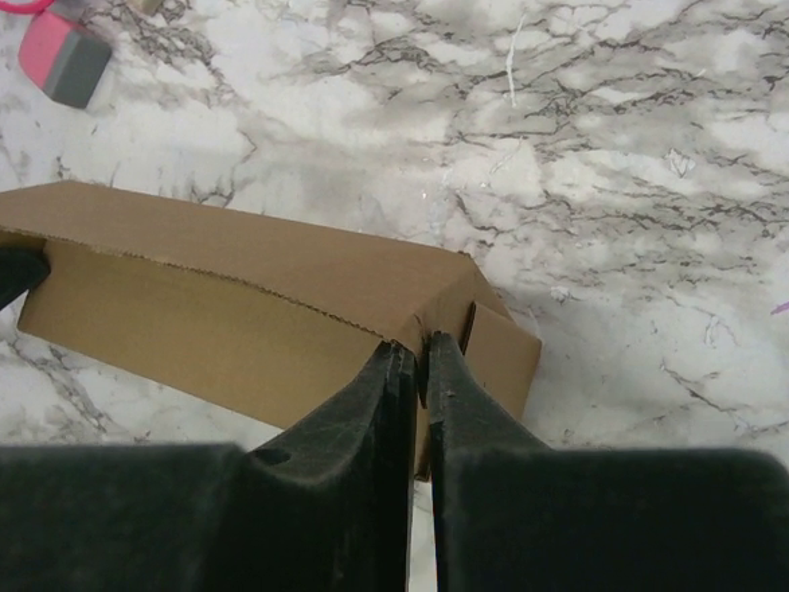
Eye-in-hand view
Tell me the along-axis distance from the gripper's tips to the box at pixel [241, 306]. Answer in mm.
36 millimeters.
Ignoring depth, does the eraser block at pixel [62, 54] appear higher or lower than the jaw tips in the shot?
Higher.
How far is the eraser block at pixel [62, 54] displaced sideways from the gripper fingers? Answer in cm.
Left by 21.7 centimeters.
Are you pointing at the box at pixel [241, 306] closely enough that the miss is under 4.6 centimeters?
Nope.
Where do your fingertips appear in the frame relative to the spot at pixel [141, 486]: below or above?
Above.
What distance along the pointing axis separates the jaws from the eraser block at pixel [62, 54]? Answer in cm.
23.2 centimeters.
